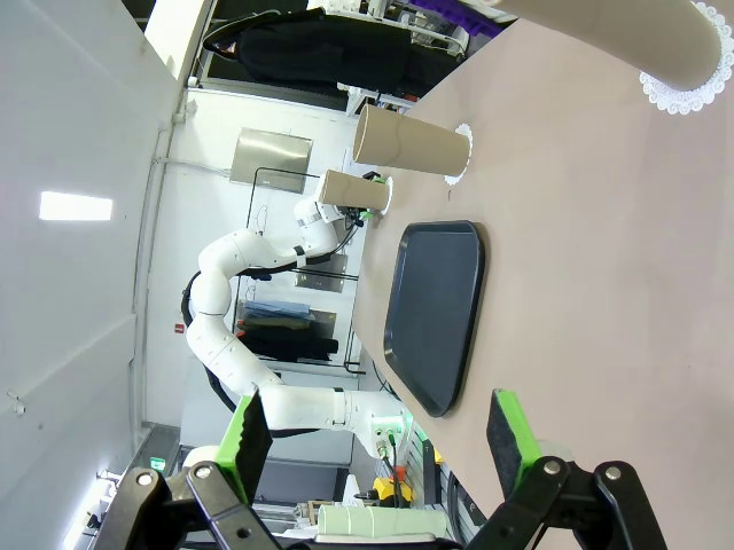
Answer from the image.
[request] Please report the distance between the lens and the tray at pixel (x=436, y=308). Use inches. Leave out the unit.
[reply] 24
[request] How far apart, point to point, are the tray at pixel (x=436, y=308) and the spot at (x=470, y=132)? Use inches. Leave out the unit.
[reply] 10
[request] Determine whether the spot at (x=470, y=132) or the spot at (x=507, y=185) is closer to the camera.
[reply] spot at (x=507, y=185)
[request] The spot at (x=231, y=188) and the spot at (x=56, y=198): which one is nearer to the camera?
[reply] spot at (x=56, y=198)
